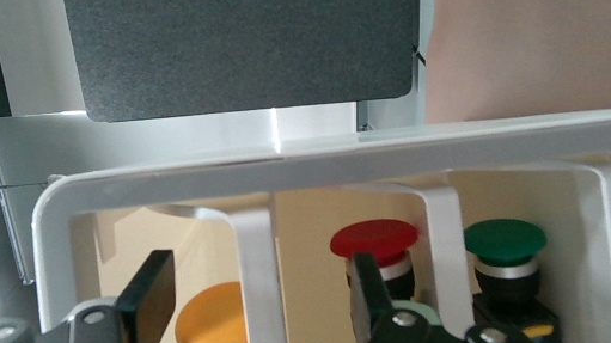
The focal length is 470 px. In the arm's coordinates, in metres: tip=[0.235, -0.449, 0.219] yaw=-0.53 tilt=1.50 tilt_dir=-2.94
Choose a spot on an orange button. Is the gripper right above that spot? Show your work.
Orange button: pixel (209, 330)
Spot straight below the gripper: (434, 269)
Error right in the picture: about 0.007 m, ignoring height (the point only appears left of the landing spot because of the viewpoint)
Error up in the picture: about -0.016 m
Picture right, in the arm's axes = (cos(yaw), sin(yaw)) = (cos(-0.53), sin(-0.53)) = (0.863, -0.506)
Picture up, in the arm's axes = (-sin(yaw), cos(yaw)) = (0.506, 0.863)
Move = error right * picture right + error up * picture up = 0.007 * (0.863, -0.506) + (-0.016) * (0.506, 0.863) = (-0.002, -0.017) m
New position = tip + move = (0.235, -0.449) + (-0.002, -0.017) = (0.233, -0.466) m
Length of the move = sqrt((-0.002)^2 + (-0.017)^2) = 0.017 m
Lined up (within 0.02 m)? 0.017 < 0.02, so yes
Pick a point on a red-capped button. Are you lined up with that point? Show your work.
Red-capped button: pixel (383, 237)
Spot straight below the gripper: (434, 269)
Error right in the picture: about -0.024 m
Error up in the picture: about -0.019 m, ignoring height (the point only appears above the landing spot because of the viewpoint)
Picture right, in the arm's axes = (cos(yaw), sin(yaw)) = (cos(-0.53), sin(-0.53)) = (0.863, -0.506)
Picture up, in the arm's axes = (-sin(yaw), cos(yaw)) = (0.506, 0.863)
Move = error right * picture right + error up * picture up = -0.024 * (0.863, -0.506) + (-0.019) * (0.506, 0.863) = (-0.030, -0.004) m
New position = tip + move = (0.235, -0.449) + (-0.030, -0.004) = (0.205, -0.453) m
Length of the move = sqrt((-0.030)^2 + (-0.004)^2) = 0.030 m
Lined up (within 0.02 m)? 0.030 >= 0.02, so no
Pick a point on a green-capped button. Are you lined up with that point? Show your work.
Green-capped button: pixel (502, 240)
Spot straight below the gripper: (434, 269)
Error right in the picture: about -0.029 m, ignoring height (the point only appears right of the landing spot because of the viewpoint)
Error up in the picture: about -0.044 m, ignoring height (the point only appears above the landing spot because of the viewpoint)
Picture right, in the arm's axes = (cos(yaw), sin(yaw)) = (cos(-0.53), sin(-0.53)) = (0.863, -0.506)
Picture up, in the arm's axes = (-sin(yaw), cos(yaw)) = (0.506, 0.863)
Move = error right * picture right + error up * picture up = -0.029 * (0.863, -0.506) + (-0.044) * (0.506, 0.863) = (-0.047, -0.023) m
New position = tip + move = (0.235, -0.449) + (-0.047, -0.023) = (0.188, -0.472) m
Length of the move = sqrt((-0.047)^2 + (-0.023)^2) = 0.052 m
Lined up (within 0.02 m)? 0.052 >= 0.02, so no
